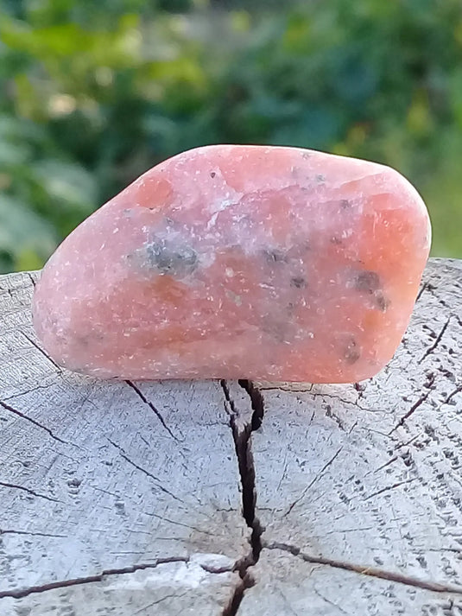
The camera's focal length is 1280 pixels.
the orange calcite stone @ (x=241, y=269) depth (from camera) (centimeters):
10
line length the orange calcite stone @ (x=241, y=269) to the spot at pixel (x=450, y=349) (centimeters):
2
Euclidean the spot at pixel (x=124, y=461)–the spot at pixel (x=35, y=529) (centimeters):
1
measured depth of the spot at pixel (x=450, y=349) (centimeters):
11
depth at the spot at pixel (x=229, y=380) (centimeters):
11
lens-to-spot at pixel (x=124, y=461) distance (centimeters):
10
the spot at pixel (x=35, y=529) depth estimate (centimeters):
9
